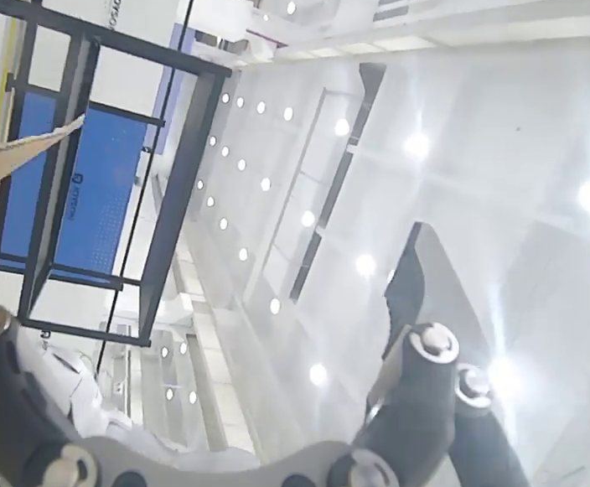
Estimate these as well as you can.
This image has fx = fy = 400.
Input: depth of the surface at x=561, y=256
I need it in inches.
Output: Looks like 181.8 in.
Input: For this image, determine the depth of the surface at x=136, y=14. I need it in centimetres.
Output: 250.2 cm from the camera.
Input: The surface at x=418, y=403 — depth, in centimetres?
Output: Estimated at 7.9 cm.
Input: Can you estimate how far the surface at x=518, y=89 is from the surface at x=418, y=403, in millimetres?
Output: 5837 mm or so.
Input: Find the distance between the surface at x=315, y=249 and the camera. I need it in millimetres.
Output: The depth is 7087 mm.
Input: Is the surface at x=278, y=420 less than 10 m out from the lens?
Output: Yes
